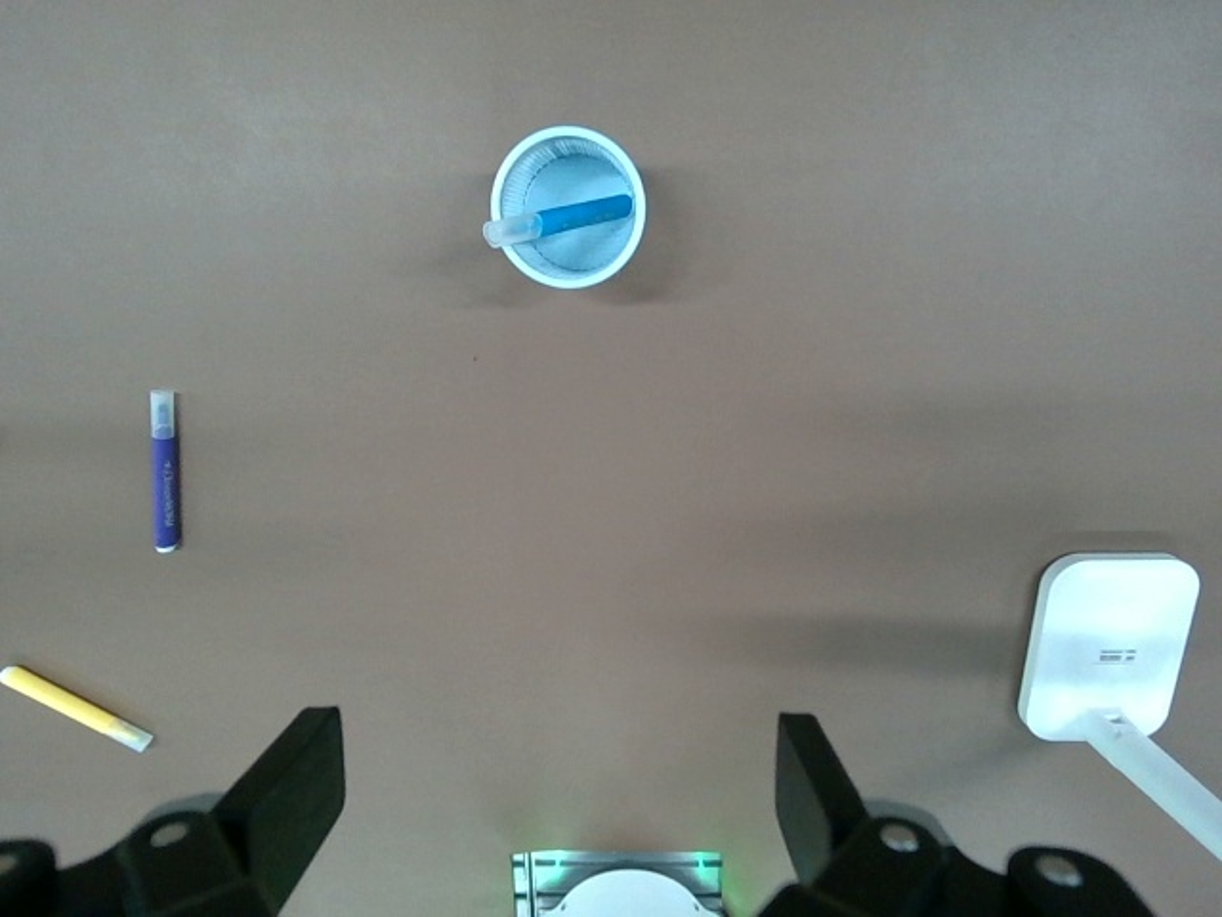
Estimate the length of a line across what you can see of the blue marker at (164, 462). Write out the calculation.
True size ≈ 13.0 cm
Endpoints: (163, 390), (167, 550)
Apparent size = √((167 - 163)² + (550 - 390)²) = 160 px
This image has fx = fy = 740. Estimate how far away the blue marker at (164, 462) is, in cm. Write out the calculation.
Distance from the camera = focal length · true size / apparent size = 740 · 13.0 / 160 = 60.1 cm
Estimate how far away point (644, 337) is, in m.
0.54
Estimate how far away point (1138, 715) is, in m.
0.61
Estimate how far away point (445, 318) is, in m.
0.54
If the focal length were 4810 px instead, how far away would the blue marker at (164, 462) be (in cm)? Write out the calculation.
Distance from the camera = focal length · true size / apparent size = 4810 · 13.0 / 160 = 390.8 cm
